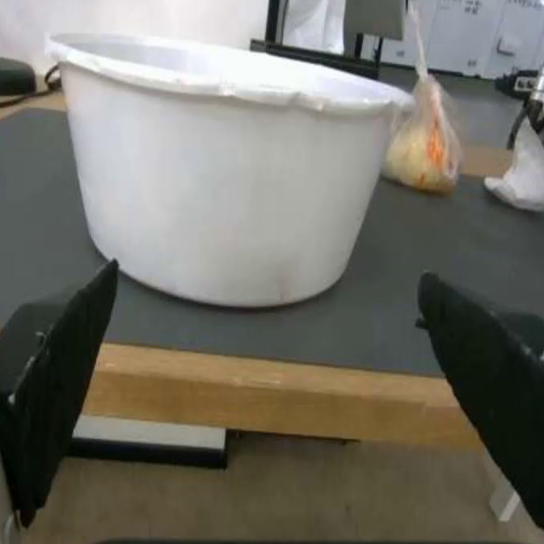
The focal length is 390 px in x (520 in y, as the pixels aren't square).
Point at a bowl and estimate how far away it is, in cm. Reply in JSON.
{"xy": [221, 162], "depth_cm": 17.5}
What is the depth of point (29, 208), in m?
0.282
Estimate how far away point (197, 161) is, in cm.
17.6
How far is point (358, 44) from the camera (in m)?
2.451
